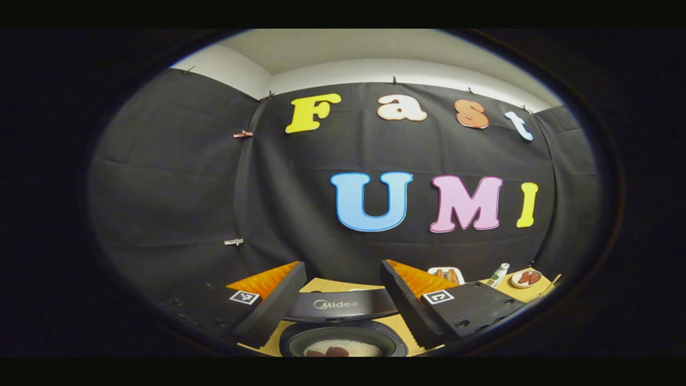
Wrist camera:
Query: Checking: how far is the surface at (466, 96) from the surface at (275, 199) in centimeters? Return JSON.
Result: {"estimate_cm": 117.4}
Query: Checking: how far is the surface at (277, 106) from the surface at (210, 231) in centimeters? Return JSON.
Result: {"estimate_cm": 84.2}
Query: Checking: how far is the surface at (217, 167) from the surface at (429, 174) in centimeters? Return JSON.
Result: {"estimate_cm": 99.3}
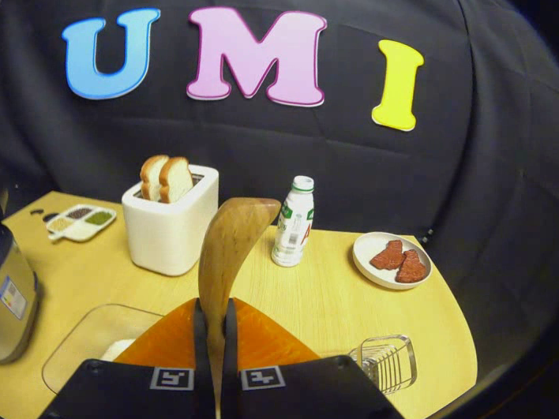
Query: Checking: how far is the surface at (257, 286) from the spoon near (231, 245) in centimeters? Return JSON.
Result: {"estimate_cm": 38.4}
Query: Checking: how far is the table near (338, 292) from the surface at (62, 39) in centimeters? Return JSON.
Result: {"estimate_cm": 101.6}
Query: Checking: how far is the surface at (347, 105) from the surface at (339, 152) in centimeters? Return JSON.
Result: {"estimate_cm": 15.6}
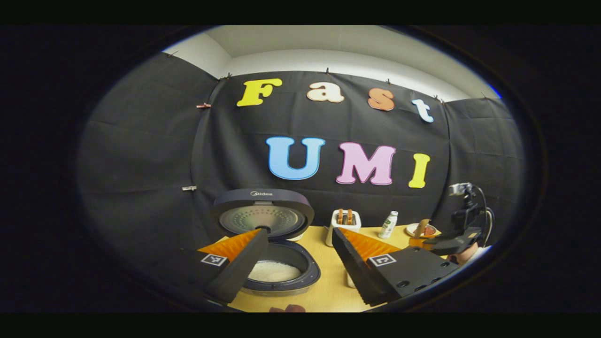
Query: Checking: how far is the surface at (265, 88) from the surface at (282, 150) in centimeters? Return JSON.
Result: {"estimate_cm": 49.3}
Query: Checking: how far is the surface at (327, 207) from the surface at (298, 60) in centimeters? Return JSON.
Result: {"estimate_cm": 123.2}
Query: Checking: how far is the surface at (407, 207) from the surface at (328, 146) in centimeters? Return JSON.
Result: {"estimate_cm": 69.7}
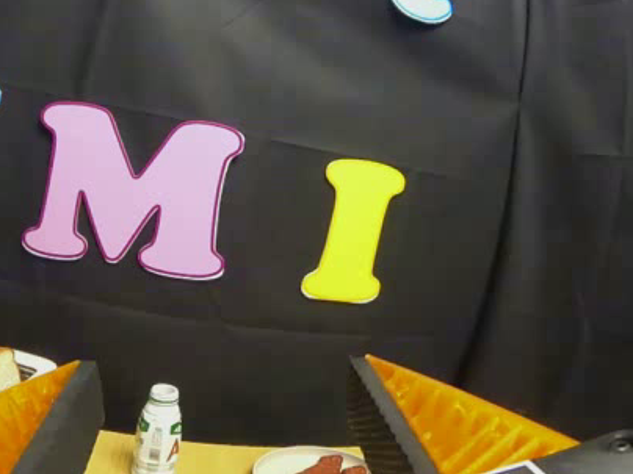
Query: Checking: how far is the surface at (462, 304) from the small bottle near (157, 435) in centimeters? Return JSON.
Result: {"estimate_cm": 74.9}
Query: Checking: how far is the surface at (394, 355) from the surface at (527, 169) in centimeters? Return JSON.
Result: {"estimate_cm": 57.9}
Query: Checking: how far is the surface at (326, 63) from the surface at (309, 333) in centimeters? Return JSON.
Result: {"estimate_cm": 61.4}
